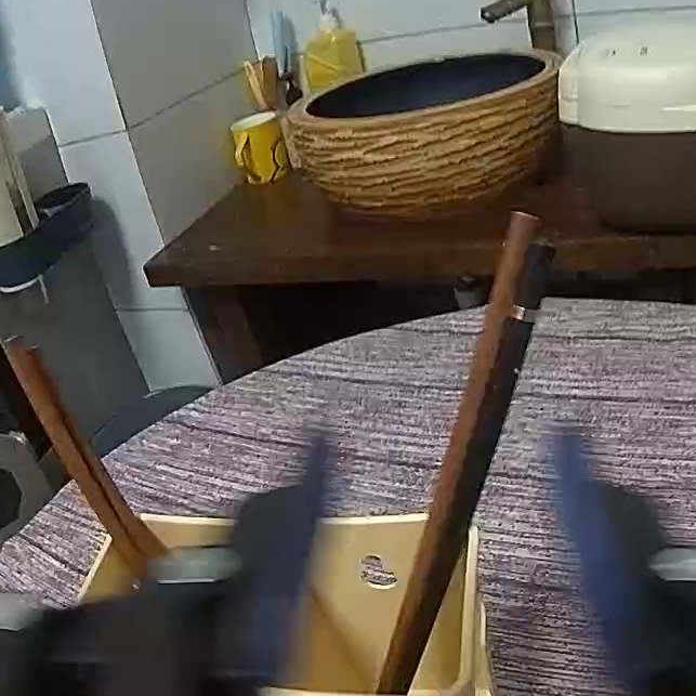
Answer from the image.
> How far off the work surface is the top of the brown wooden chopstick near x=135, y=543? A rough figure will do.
0.23 m
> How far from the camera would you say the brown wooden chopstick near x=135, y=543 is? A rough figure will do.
0.22 m
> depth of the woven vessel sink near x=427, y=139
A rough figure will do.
0.74 m
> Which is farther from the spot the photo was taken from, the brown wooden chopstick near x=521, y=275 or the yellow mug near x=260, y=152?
the yellow mug
